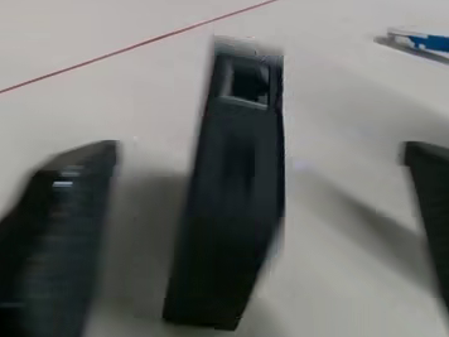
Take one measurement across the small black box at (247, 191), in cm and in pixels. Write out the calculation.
True span ≈ 1.5 cm
Endpoints: (189, 180), (283, 198)
Span in pixels = √((283 - 189)² + (198 - 180)²) = 96 px
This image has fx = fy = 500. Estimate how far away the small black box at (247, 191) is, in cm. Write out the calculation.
Depth = focal length · true span / span in pixels = 500 · 1.5 / 96 = 7.8 cm
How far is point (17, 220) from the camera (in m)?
0.071
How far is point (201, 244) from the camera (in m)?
0.083
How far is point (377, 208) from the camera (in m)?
0.159
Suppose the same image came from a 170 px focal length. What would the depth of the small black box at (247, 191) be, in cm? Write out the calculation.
Depth = focal length · true span / span in pixels = 170 · 1.5 / 96 = 2.7 cm
